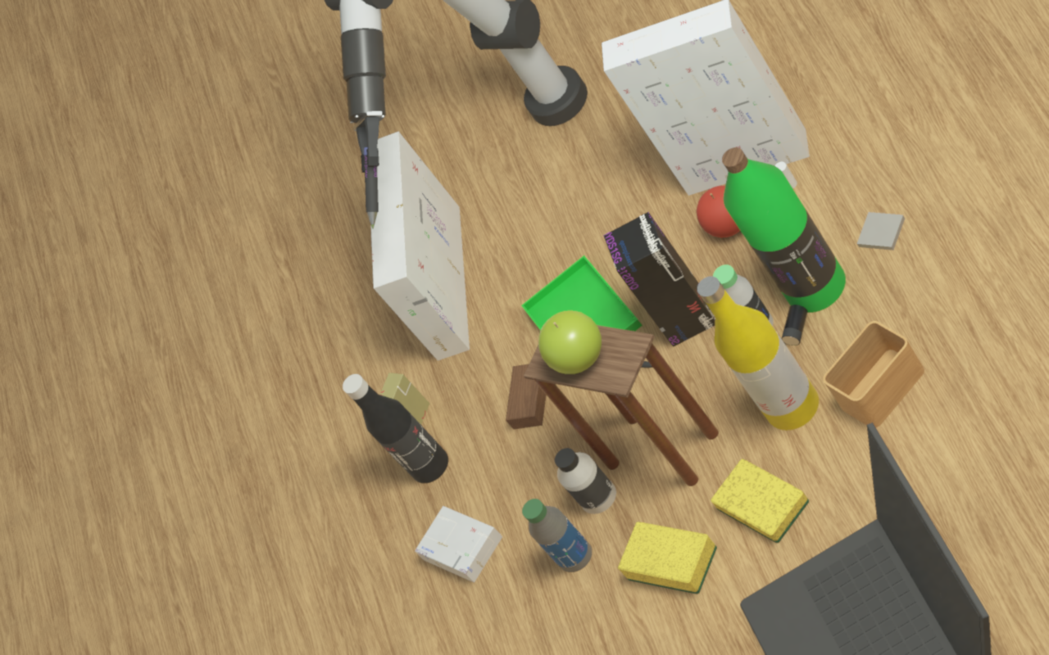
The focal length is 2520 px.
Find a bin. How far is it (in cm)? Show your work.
Pixel: (874, 373)
Edge pixels: (843, 410), (905, 337)
Size in pixels = sqrt((905 - 843)^2 + (410 - 337)^2) = 96 px
Actual size: about 12.5 cm
Depth = focal length * actual size / size in pixels = 2520 * 12.5 / 96 = 328.1 cm
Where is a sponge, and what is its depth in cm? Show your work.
Pixel: (760, 500)
Edge pixels: (746, 525), (774, 476)
Size in pixels = sqrt((774 - 746)^2 + (525 - 476)^2) = 56 px
Actual size: about 7.5 cm
Depth = focal length * actual size / size in pixels = 2520 * 7.5 / 56 = 337.5 cm
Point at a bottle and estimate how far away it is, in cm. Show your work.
Pixel: (398, 431)
Edge pixels: (379, 441), (409, 412)
Size in pixels = sqrt((409 - 379)^2 + (441 - 412)^2) = 42 px
Actual size: about 5.9 cm
Depth = focal length * actual size / size in pixels = 2520 * 5.9 / 42 = 354.0 cm
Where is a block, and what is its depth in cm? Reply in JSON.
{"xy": [524, 400], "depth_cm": 354.4}
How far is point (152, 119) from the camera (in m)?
4.266
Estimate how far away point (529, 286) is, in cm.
369.4
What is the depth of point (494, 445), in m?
3.563
